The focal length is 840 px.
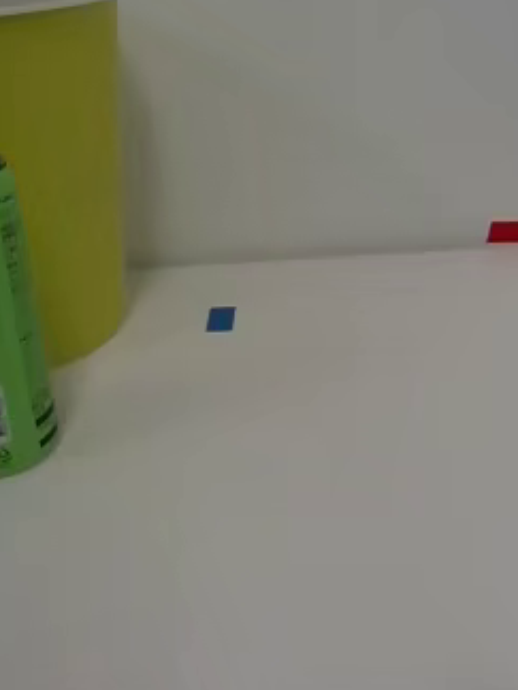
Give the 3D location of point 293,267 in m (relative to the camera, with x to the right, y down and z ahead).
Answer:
(0.028, -0.064, 0.679)

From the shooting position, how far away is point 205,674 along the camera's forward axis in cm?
33.7

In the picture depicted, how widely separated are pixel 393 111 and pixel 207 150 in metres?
0.149

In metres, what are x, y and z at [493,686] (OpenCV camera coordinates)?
(0.087, 0.125, 0.324)

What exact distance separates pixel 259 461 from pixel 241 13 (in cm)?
33.8

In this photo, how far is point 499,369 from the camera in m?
0.523

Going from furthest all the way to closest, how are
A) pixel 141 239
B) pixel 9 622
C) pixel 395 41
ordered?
pixel 141 239
pixel 395 41
pixel 9 622

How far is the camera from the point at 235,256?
699 mm

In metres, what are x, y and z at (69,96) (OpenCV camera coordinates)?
(-0.111, -0.146, 0.477)

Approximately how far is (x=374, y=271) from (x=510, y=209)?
0.128m

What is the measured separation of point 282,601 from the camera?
1.205 ft

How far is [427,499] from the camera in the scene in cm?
42.0

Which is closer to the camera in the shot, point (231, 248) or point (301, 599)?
point (301, 599)

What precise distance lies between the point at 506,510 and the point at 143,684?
0.185 metres

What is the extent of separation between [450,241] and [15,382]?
1.326 feet

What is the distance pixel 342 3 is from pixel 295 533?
39.1 centimetres

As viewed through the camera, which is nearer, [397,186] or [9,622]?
[9,622]

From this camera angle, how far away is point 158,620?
1.186ft

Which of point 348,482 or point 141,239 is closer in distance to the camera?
point 348,482

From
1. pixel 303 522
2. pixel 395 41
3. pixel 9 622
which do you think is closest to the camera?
pixel 9 622

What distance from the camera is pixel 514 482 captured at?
0.428 m

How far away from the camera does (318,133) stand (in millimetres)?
645

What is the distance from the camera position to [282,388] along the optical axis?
0.517 meters
